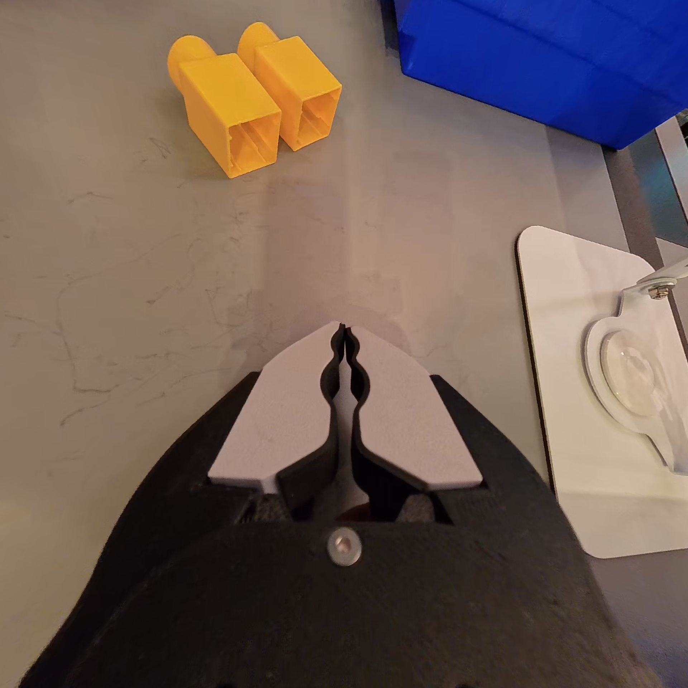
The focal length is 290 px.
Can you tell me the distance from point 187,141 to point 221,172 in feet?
0.080

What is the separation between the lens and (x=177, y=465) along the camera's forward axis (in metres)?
0.067

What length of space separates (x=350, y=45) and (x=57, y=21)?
18.1cm

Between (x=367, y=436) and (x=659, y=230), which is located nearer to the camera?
(x=367, y=436)

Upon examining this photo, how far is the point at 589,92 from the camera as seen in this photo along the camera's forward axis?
24.7cm

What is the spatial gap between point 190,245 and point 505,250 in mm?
210

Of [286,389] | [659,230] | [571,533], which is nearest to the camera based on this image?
[571,533]

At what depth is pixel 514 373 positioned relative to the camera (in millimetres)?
187

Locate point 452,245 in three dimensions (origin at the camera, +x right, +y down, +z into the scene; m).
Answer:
(0.075, -0.068, 0.200)

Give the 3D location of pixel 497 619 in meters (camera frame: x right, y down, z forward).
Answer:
(0.023, 0.040, 0.042)

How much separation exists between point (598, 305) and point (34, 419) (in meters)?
0.343

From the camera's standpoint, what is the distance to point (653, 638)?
16.7cm

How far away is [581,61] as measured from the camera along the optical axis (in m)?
0.223

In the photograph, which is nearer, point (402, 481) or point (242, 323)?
point (402, 481)

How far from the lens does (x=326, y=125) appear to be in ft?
0.601

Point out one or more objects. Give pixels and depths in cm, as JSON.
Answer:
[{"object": "white plate", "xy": [581, 372], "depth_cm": 20.1}]

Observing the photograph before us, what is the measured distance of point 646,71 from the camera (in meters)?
0.230

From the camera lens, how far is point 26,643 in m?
0.093
